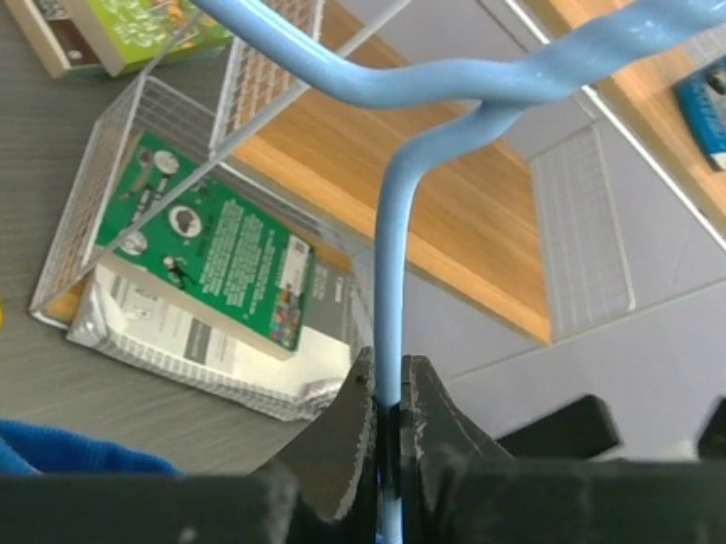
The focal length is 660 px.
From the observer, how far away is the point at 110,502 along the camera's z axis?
0.113 feet

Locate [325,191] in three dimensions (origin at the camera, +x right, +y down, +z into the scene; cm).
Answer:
(-2.1, -4.7, 38.8)

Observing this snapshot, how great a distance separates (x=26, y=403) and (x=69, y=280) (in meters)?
0.090

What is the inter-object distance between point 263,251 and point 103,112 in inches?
7.26

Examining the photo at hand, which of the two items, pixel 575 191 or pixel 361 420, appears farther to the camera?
pixel 575 191

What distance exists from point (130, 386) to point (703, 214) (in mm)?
428

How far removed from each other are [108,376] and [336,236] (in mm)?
294

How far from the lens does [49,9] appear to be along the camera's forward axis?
0.584 meters

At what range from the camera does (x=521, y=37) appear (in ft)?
1.647

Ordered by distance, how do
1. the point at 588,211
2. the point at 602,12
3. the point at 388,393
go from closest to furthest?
the point at 388,393 < the point at 602,12 < the point at 588,211

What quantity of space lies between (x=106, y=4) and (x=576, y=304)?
477 mm

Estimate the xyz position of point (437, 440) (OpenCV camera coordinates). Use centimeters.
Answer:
(1.1, 2.4, 9.4)

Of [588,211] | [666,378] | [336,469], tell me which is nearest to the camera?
[336,469]

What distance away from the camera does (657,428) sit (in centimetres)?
64.0

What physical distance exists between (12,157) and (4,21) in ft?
0.430

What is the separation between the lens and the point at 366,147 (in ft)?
1.423

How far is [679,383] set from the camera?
62.2 centimetres

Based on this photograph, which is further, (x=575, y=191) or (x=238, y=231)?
(x=238, y=231)

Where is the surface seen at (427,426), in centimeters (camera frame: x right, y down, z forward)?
(1.0, 2.4, 10.0)

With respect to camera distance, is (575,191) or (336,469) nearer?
(336,469)

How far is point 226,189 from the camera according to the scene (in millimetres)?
622

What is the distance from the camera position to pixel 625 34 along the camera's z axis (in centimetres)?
9.3

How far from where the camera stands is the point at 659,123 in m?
0.333
